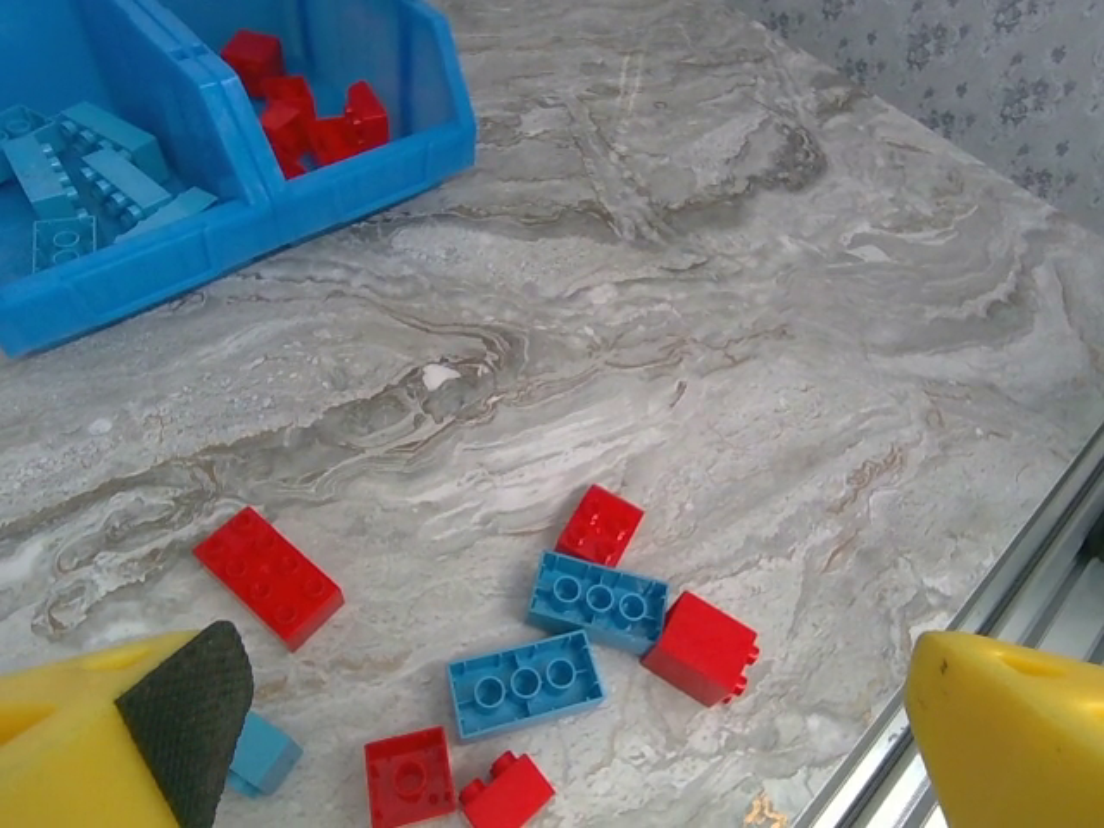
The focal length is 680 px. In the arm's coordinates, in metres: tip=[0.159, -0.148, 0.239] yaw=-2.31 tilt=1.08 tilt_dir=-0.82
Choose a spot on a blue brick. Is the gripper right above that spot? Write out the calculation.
Blue brick: pixel (526, 685)
Going straight down, the gripper lands at: (489, 824)
Offset right in the image ≈ 0.012 m
Offset up in the image ≈ 0.052 m
Image right, in the arm's axes = (cos(yaw), sin(yaw)) = (cos(-2.31), sin(-2.31)) = (-0.674, -0.739)
Image up, in the arm's axes = (-sin(yaw), cos(yaw)) = (0.739, -0.674)
Move = offset right · image right + offset up · image up = 0.012 · (-0.674, -0.739) + 0.052 · (0.739, -0.674) = (0.030, -0.044) m
New position = tip + move = (0.159, -0.148) + (0.030, -0.044) = (0.189, -0.192) m
Distance to move = √(0.030² + (-0.044)²) = 0.053 m
Lined up (within 0.02 m)? 0.053 ≥ 0.02, so no
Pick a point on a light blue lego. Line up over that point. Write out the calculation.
Light blue lego: pixel (266, 754)
Going straight down, the gripper lands at: (489, 824)
Offset right in the image ≈ -0.086 m
Offset up in the image ≈ 0.019 m
Image right, in the arm's axes = (cos(yaw), sin(yaw)) = (cos(-2.31), sin(-2.31)) = (-0.674, -0.739)
Image up, in the arm's axes = (-sin(yaw), cos(yaw)) = (0.739, -0.674)
Move = offset right · image right + offset up · image up = -0.086 · (-0.674, -0.739) + 0.019 · (0.739, -0.674) = (0.072, 0.051) m
New position = tip + move = (0.159, -0.148) + (0.072, 0.051) = (0.231, -0.097) m
Distance to move = √(0.072² + 0.051²) = 0.088 m
Lined up before moving (within 0.02 m)? 0.088 ≥ 0.02, so no
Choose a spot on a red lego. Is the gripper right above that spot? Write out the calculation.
Red lego: pixel (288, 594)
Going straight down, the gripper lands at: (489, 824)
Offset right in the image ≈ -0.096 m
Offset up in the image ≈ 0.086 m
Image right, in the arm's axes = (cos(yaw), sin(yaw)) = (cos(-2.31), sin(-2.31)) = (-0.674, -0.739)
Image up, in the arm's axes = (-sin(yaw), cos(yaw)) = (0.739, -0.674)
Move = offset right · image right + offset up · image up = -0.096 · (-0.674, -0.739) + 0.086 · (0.739, -0.674) = (0.128, 0.013) m
New position = tip + move = (0.159, -0.148) + (0.128, 0.013) = (0.287, -0.135) m
Distance to move = √(0.128² + 0.013²) = 0.129 m
Lined up (within 0.02 m)? 0.129 ≥ 0.02, so no
